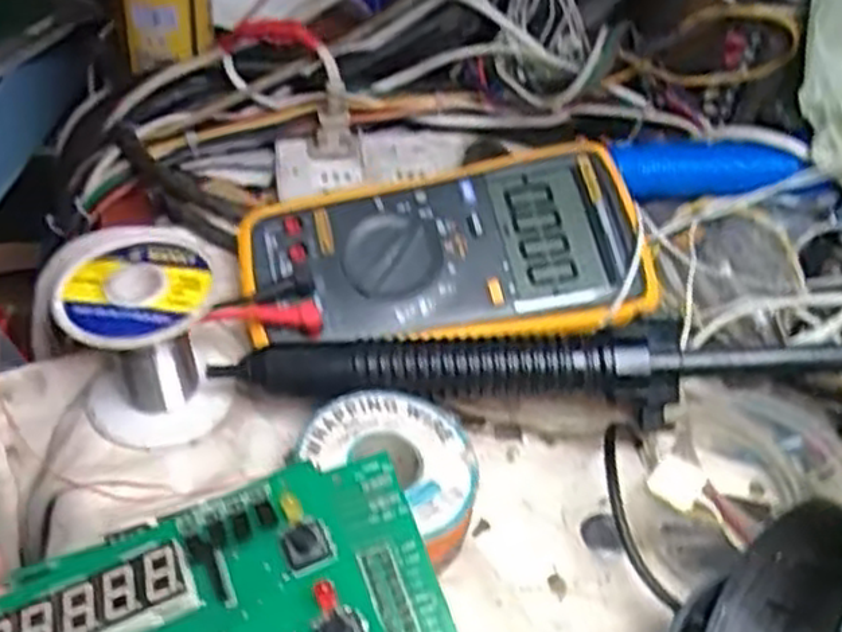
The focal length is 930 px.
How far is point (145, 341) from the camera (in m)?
0.355
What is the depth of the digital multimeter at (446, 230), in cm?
42.1
